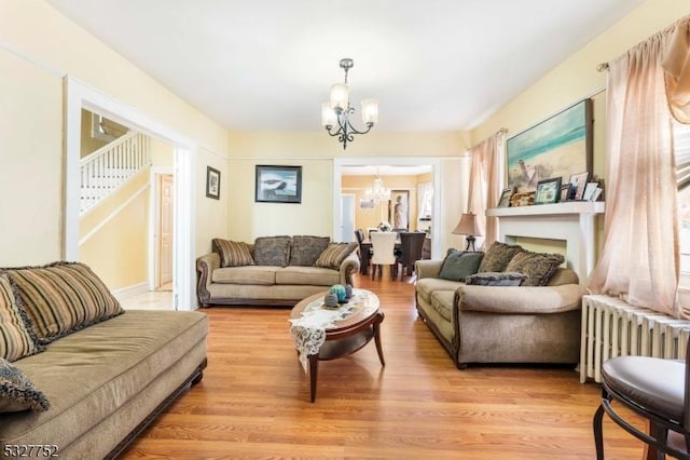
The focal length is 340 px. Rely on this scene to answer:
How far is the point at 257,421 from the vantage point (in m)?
1.95

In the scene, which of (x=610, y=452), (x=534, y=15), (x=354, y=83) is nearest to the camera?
(x=610, y=452)

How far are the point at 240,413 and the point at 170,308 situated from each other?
117 inches

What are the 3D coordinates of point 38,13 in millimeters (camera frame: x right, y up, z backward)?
(-2053, 1447, -2256)

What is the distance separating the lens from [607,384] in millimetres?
1316

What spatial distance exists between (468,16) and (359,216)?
9.06m

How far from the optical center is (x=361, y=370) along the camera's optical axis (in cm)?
262

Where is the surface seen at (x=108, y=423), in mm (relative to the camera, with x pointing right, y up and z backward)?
(-1043, -853, -1485)

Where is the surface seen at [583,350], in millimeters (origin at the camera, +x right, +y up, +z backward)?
(1734, -873, -2447)

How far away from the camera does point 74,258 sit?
257cm

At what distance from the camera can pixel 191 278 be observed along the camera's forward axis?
4.43 m

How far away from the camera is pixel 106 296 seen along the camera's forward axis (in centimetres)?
224

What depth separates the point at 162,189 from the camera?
221 inches

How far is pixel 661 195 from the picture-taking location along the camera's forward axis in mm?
2012

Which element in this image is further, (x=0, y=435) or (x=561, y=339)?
(x=561, y=339)

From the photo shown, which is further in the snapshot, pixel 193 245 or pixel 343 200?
pixel 343 200

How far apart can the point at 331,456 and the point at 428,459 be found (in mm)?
477

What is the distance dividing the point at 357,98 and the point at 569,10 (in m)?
2.21

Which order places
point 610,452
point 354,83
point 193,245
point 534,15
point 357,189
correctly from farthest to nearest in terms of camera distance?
1. point 357,189
2. point 193,245
3. point 354,83
4. point 534,15
5. point 610,452

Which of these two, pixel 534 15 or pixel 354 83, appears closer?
pixel 534 15

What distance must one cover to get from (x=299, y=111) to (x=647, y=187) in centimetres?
374

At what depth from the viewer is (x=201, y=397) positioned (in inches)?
87.0

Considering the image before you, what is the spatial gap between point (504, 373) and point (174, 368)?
2.35 m
